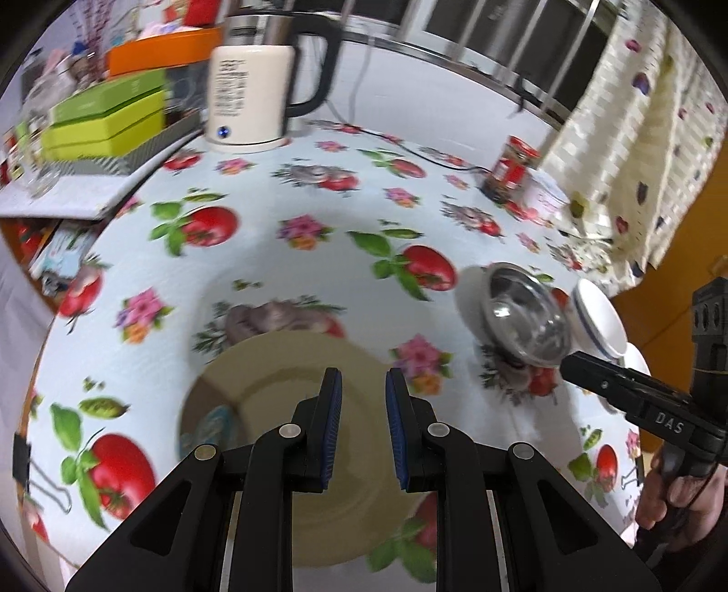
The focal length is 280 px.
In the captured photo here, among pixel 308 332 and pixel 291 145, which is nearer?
pixel 308 332

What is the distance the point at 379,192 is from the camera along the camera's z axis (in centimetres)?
36.9

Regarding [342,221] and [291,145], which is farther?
[291,145]

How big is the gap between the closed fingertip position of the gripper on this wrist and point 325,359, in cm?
5.5

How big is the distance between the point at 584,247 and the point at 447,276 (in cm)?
57.7

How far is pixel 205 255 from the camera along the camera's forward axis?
0.769 ft

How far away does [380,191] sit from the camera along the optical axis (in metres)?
0.372

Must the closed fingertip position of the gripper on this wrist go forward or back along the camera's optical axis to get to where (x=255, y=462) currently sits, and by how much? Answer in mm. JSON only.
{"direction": "back", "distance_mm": 69}

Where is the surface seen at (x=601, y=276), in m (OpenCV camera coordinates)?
(0.628, -0.078, 0.531)

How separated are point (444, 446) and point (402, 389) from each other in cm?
3.5

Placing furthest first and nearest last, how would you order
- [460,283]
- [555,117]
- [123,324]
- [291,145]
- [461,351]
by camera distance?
1. [555,117]
2. [291,145]
3. [460,283]
4. [461,351]
5. [123,324]

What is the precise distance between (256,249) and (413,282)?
0.160 m

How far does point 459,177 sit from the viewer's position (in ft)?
1.640

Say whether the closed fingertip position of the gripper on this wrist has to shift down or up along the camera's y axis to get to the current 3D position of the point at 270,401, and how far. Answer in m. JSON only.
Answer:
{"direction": "down", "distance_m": 0.025}

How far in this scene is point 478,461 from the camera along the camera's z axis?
0.203 ft

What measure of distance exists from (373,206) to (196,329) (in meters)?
0.257

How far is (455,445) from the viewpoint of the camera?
69 mm

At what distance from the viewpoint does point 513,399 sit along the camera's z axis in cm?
23.0

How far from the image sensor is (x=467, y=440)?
71 mm

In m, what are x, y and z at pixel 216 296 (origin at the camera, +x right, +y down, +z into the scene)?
(-0.123, -0.008, 0.214)

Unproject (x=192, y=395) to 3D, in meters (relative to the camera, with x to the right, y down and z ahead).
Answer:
(-0.100, 0.053, 0.138)

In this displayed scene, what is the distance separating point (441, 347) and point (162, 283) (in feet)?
0.851

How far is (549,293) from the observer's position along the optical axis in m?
0.280

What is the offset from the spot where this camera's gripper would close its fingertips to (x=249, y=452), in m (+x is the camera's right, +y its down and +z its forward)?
(-0.035, 0.010, -0.058)

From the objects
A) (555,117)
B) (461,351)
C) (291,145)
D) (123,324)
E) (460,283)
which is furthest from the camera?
(555,117)

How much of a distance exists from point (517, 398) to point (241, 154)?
1.578ft
